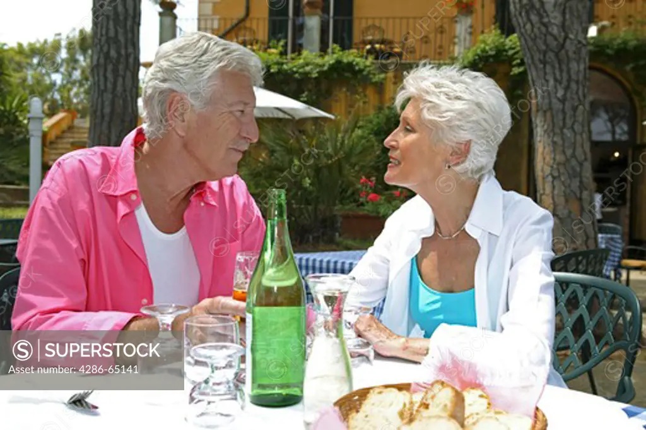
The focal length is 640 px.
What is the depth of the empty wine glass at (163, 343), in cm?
127.2
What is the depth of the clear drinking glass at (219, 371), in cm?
103.8
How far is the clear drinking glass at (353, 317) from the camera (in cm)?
153.7
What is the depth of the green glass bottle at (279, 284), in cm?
112.9
